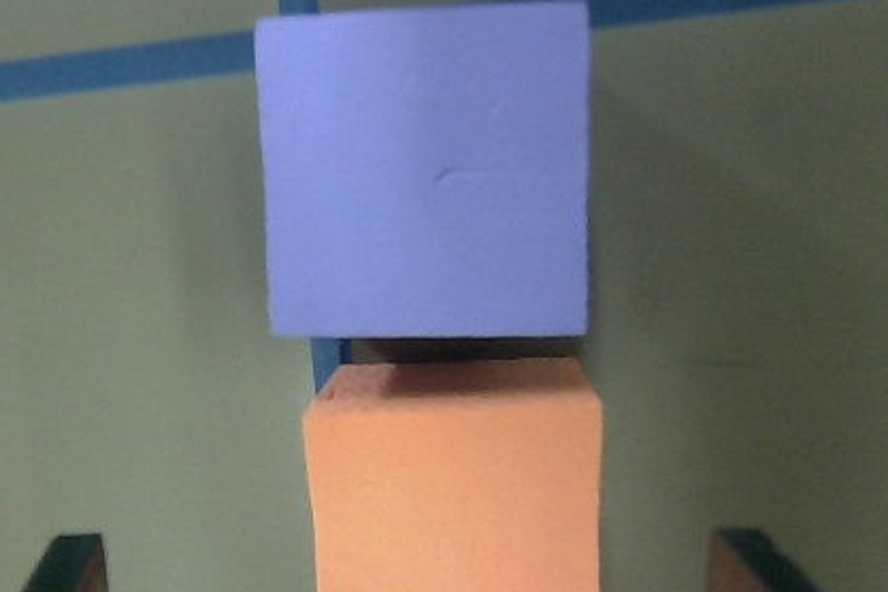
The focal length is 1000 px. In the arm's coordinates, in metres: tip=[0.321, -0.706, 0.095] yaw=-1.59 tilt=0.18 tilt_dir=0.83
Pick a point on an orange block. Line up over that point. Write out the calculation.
Orange block: pixel (452, 471)
Going straight down, the gripper lands at: (421, 499)
Gap right in the picture ≈ 0.006 m
Gap up in the picture ≈ 0.005 m
Picture right, in the arm's axes = (cos(yaw), sin(yaw)) = (cos(-1.59), sin(-1.59)) = (-0.019, -1.000)
Picture up, in the arm's axes = (-sin(yaw), cos(yaw)) = (1.000, -0.019)
Move = gap right × picture right + gap up × picture up = 0.006 × (-0.019, -1.000) + 0.005 × (1.000, -0.019) = (0.005, -0.006) m
New position = tip + move = (0.321, -0.706) + (0.005, -0.006) = (0.326, -0.712) m
Length of the move = √(0.005² + (-0.006)²) = 0.008 m
Lined up before the move (within 0.02 m)? 0.008 < 0.02, so yes
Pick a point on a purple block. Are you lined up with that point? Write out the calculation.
Purple block: pixel (424, 130)
Going straight down, the gripper lands at: (421, 499)
Gap right in the picture ≈ 0.002 m
Gap up in the picture ≈ 0.069 m
Picture right, in the arm's axes = (cos(yaw), sin(yaw)) = (cos(-1.59), sin(-1.59)) = (-0.019, -1.000)
Picture up, in the arm's axes = (-sin(yaw), cos(yaw)) = (1.000, -0.019)
Move = gap right × picture right + gap up × picture up = 0.002 × (-0.019, -1.000) + 0.069 × (1.000, -0.019) = (0.069, -0.003) m
New position = tip + move = (0.321, -0.706) + (0.069, -0.003) = (0.390, -0.709) m
Length of the move = √(0.069² + (-0.003)²) = 0.069 m
Lined up (within 0.02 m)? 0.069 ≥ 0.02, so no
